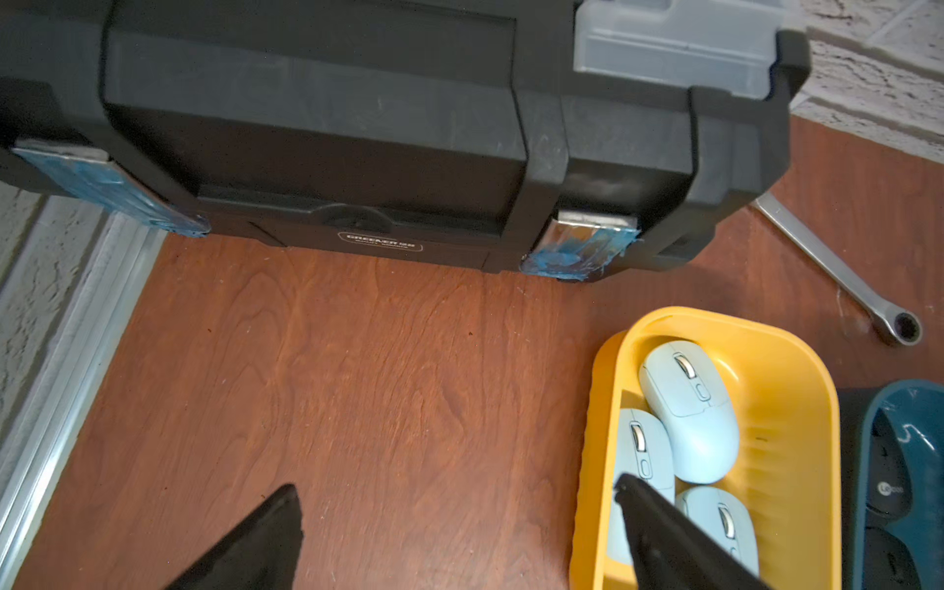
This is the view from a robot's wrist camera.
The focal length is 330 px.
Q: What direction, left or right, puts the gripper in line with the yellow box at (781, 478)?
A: Right.
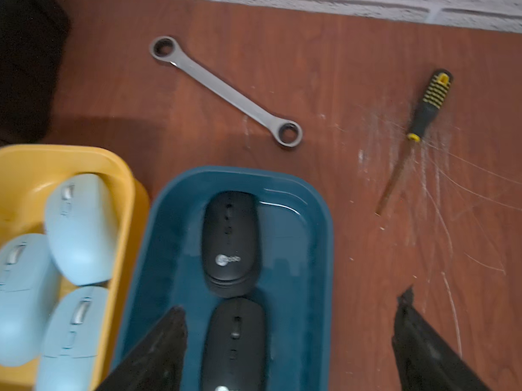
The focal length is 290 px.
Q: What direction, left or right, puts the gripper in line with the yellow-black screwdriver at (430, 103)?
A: Right.
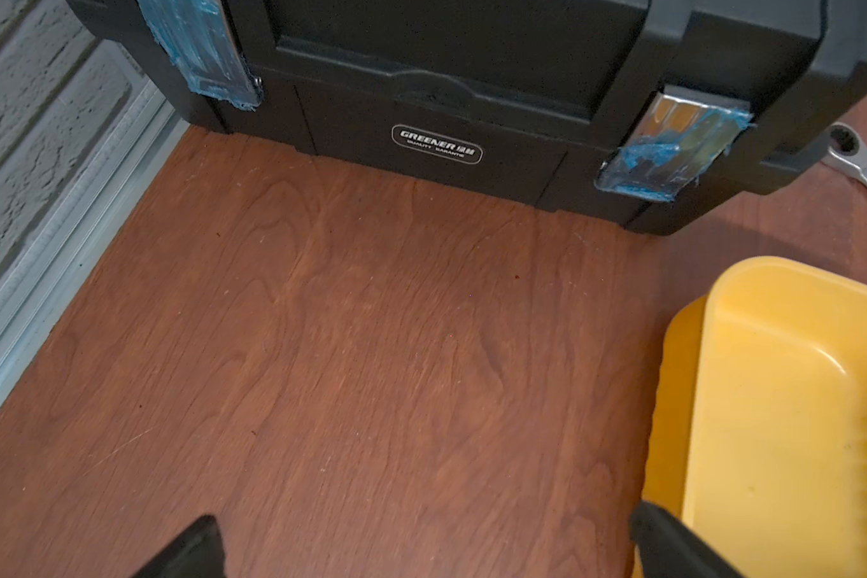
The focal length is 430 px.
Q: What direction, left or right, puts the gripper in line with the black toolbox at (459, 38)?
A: Right.
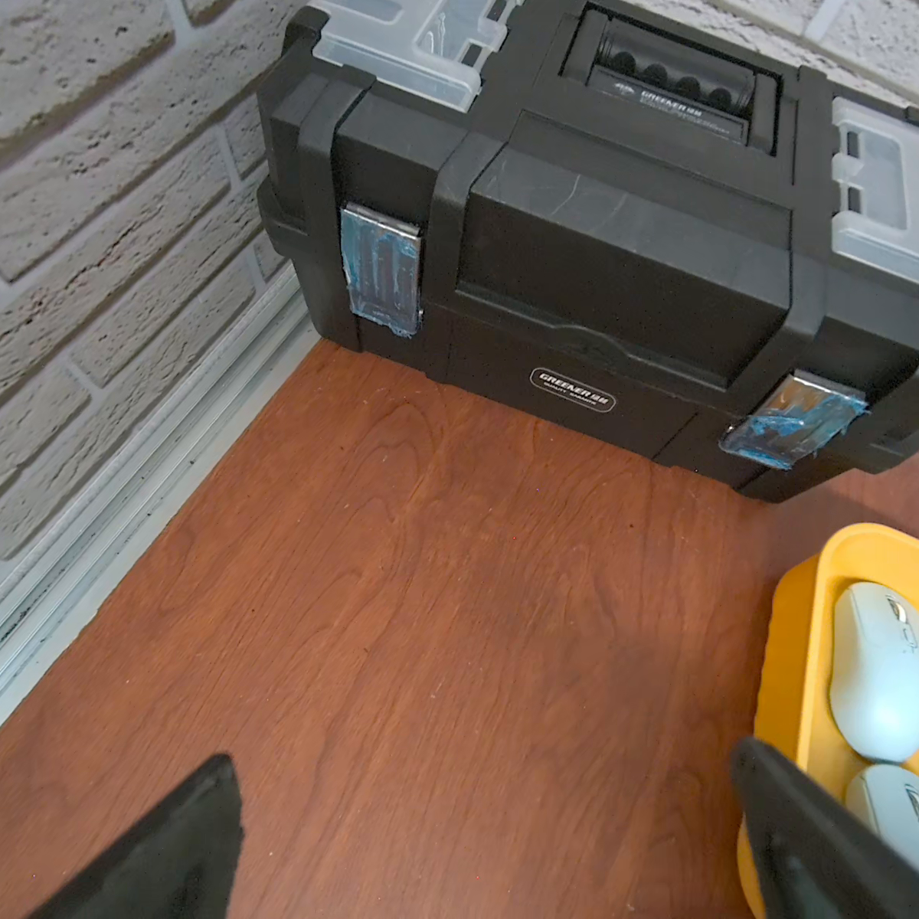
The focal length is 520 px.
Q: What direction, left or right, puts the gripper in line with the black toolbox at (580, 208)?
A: Right.
